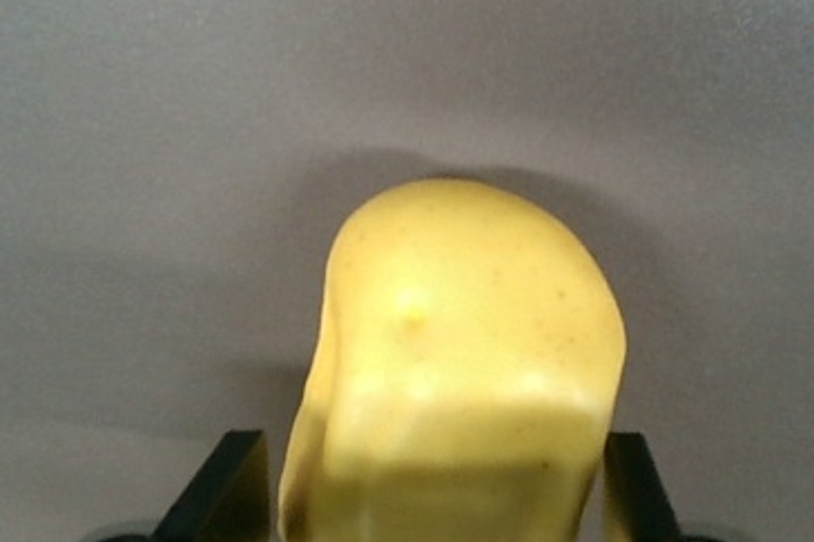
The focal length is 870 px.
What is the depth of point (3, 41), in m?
0.154
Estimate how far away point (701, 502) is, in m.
0.180
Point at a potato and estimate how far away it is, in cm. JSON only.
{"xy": [449, 398], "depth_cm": 13.1}
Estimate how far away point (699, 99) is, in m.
0.157
